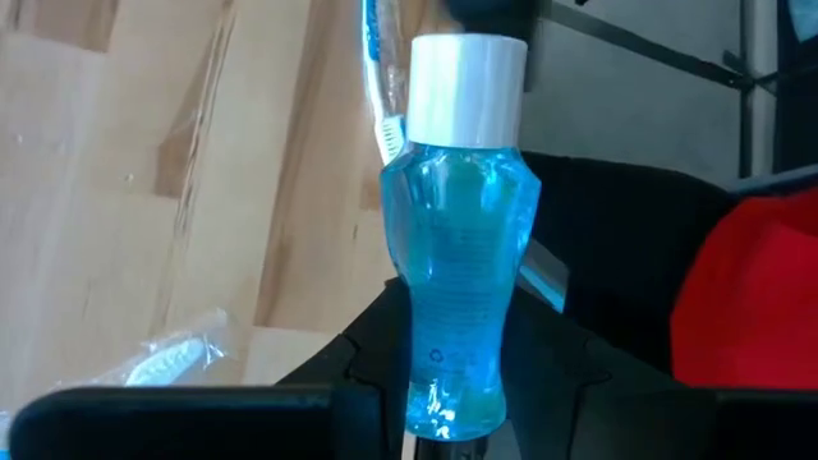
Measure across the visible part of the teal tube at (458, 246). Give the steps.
Real size: about 3.1 cm
Opposite edges: (389, 246), (527, 246)
Size in the image = 527 - 389 = 138 px
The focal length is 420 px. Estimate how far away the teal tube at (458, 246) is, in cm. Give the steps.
Depth = focal length * real size / size in the image = 420 * 3.1 / 138 = 9.4 cm
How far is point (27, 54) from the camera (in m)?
0.18
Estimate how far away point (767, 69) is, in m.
1.59
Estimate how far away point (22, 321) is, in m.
0.18
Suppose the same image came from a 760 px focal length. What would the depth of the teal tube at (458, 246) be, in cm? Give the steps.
Depth = focal length * real size / size in the image = 760 * 3.1 / 138 = 17.1 cm
